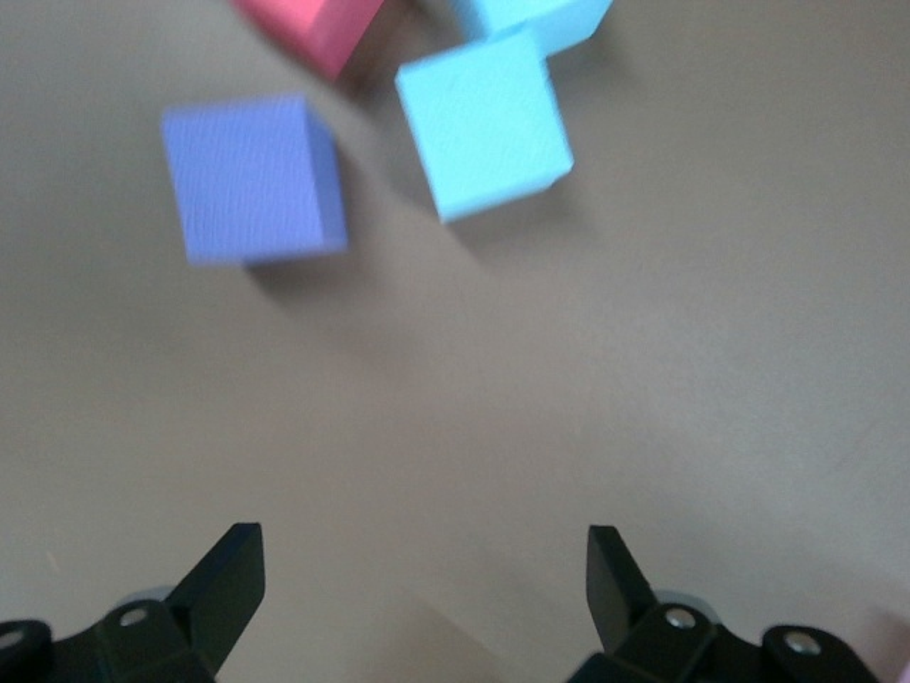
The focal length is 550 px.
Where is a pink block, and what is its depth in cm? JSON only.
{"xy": [323, 32], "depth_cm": 24.0}
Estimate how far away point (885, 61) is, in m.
0.285
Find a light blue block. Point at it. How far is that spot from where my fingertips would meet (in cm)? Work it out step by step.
Where the fingertips would meet: pixel (424, 556), depth ≈ 16.4 cm
Light blue block: pixel (478, 100), depth ≈ 22.8 cm
Forward = object depth - fingertip depth = 22.8 - 16.4 = 6.4 cm
Right of the fingertips ≈ 1.8 cm
Down from the fingertips ≈ -16.5 cm
Straight-line distance = sqrt(forward^2 + right^2 + down^2) = sqrt(6.4^2 + 1.8^2 + (-16.5)^2) = 17.8 cm
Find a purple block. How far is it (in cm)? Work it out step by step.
Pixel: (253, 164)
Edge pixels: (243, 101), (265, 260)
Span in pixels = sqrt((265 - 243)^2 + (260 - 101)^2) = 161 px
True span ≈ 6.6 cm
Distance = focal length * true span / span in pixels = 550 * 6.6 / 161 = 22.5 cm
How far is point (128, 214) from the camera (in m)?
0.291
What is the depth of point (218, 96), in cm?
28.4
